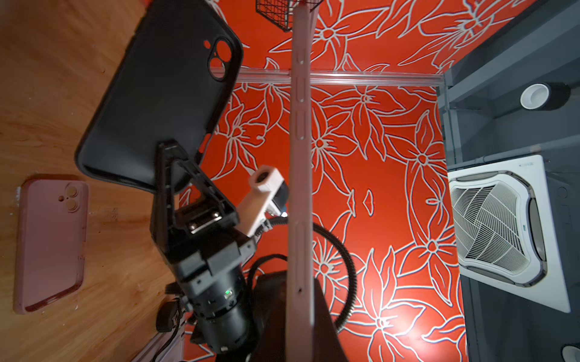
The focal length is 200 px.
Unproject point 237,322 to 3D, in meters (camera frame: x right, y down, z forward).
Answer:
(-0.058, 0.146, 0.213)

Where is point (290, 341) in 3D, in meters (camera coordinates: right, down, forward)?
(-0.001, 0.048, 0.063)

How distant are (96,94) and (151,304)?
0.429 metres

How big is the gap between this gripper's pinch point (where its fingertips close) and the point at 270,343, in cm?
3.6

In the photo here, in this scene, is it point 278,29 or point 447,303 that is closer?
point 278,29

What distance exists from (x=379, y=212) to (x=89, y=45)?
2.646ft

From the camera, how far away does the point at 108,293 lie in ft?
1.163

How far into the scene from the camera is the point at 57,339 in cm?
27.5

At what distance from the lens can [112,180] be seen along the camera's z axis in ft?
0.513

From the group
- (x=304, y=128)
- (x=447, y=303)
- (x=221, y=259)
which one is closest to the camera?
(x=304, y=128)

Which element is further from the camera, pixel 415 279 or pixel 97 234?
pixel 415 279

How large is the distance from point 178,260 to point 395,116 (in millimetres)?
823

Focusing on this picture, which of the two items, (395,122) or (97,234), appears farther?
(395,122)

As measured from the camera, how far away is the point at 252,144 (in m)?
0.727

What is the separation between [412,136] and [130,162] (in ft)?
2.773

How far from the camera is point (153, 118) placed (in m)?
0.163

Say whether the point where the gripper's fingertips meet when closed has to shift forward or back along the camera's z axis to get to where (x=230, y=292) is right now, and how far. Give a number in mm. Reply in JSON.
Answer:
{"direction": "forward", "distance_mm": 109}

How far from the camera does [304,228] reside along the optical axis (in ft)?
0.236

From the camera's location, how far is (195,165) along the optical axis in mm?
194

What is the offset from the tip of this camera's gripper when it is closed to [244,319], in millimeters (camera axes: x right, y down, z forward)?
(-53, 96, 125)

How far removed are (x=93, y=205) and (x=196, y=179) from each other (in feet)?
0.884

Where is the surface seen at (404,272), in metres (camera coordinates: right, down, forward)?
(0.380, 0.310, 0.692)

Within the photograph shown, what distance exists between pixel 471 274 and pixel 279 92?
2.256 meters

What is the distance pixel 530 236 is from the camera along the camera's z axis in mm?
1412

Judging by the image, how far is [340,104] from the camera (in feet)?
2.518

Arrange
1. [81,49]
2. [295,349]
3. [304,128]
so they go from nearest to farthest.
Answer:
[295,349], [304,128], [81,49]

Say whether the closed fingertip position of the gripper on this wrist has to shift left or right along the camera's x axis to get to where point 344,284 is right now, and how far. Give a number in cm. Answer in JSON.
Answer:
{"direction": "right", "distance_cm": 16.9}
